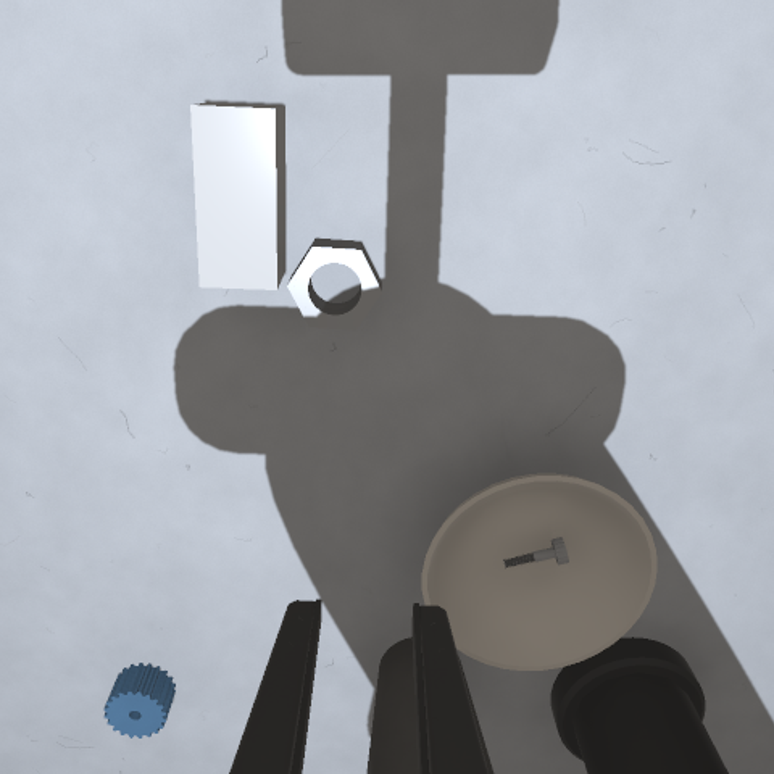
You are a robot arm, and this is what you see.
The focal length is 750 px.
Is the bowl at (544, 592) at a distance of less than 8 inches from the tips of the gripper fingers? Return a boolean. -> False
Tell me the up/down offset of the gear at (139, 700) relative to the end effector's line of sight in the wrist image. In inches, please. -> Down: 9.2 inches
The gear at (139, 700) sits on which side of the fingers, left or right? -> Left
Estimate the distance between the fingertips and the nut at (329, 310). In inches, please. -> 8.9 inches
The block at (239, 194), the bolt at (542, 555): which is nearer to the fingertips? -> The block
